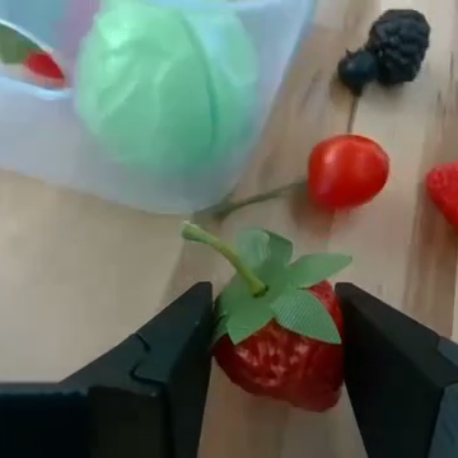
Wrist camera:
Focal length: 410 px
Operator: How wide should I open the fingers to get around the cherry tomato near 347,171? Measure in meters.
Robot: 0.024
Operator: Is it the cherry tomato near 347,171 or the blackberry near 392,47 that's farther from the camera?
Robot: blackberry
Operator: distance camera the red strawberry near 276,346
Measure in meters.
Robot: 0.085
